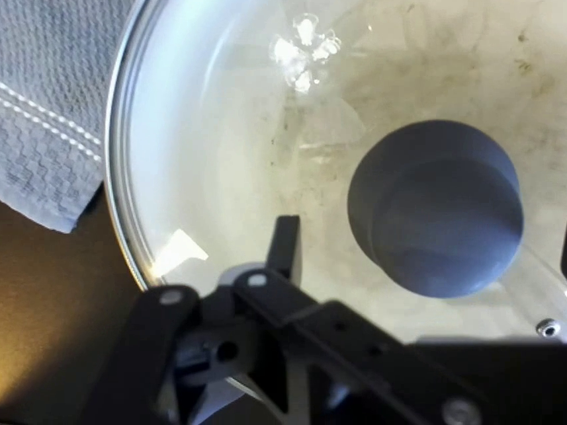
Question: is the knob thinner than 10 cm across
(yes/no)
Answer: Yes.

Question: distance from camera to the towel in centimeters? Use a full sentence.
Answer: From where the picture was taken, the towel is about 25.8 cm away.

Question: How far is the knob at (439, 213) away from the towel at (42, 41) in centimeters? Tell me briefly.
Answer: Straight-line distance, the knob to the towel: 23.1 cm.

